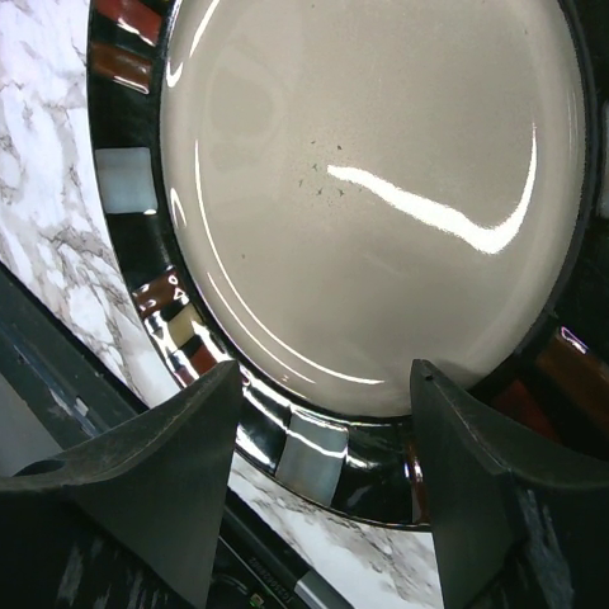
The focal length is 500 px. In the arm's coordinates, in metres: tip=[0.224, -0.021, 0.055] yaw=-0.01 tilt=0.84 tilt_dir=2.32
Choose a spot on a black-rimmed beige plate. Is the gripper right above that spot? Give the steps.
Black-rimmed beige plate: pixel (367, 190)
Going straight down, the gripper lands at: (364, 351)
Offset right in the image ≈ 0.000 m
Offset up in the image ≈ 0.052 m
Image right, in the arm's axes = (cos(yaw), sin(yaw)) = (cos(-0.01), sin(-0.01)) = (1.000, -0.010)
Image up, in the arm's axes = (-sin(yaw), cos(yaw)) = (0.010, 1.000)
Move = offset right × image right + offset up × image up = 0.000 × (1.000, -0.010) + 0.052 × (0.010, 1.000) = (0.001, 0.052) m
Target = tip + move = (0.224, -0.021) + (0.001, 0.052) = (0.225, 0.031) m
Distance to move = √(0.001² + 0.052²) = 0.052 m
Lined up (within 0.02 m)? 0.052 ≥ 0.02, so no
